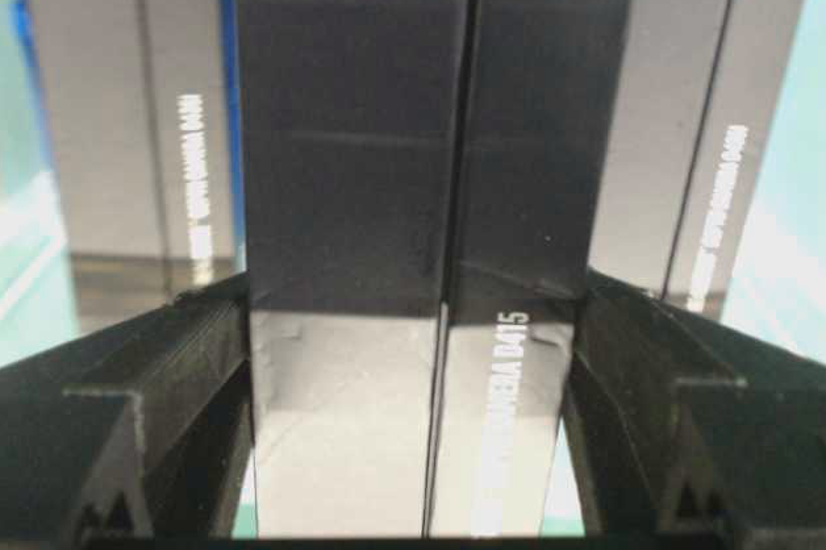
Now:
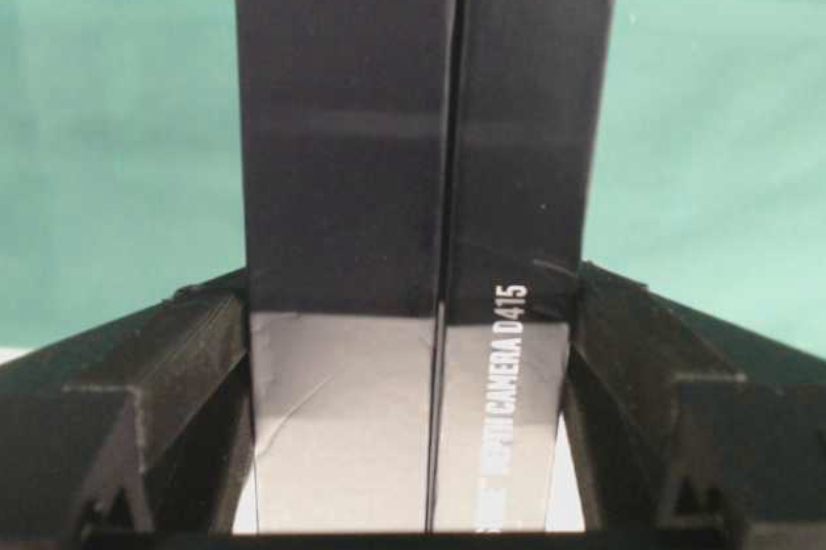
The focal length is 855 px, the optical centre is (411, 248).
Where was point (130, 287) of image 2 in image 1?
out of view
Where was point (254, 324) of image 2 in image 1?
moved
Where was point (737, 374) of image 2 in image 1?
on the gripper
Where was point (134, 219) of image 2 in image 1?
out of view
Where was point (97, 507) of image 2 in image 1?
on the gripper
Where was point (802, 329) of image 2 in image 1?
out of view
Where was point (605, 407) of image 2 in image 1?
on the gripper
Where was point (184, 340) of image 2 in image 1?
on the gripper
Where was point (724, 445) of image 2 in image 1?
on the gripper
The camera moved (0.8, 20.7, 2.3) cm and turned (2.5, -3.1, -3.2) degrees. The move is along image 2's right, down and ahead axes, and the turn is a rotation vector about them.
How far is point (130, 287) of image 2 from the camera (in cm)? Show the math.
In image 1: out of view, so can't triangulate
Depth by eye ≈ 46.3 cm
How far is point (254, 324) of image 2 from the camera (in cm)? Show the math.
In image 1: it moved, so can't triangulate
Depth by eye ≈ 13.1 cm
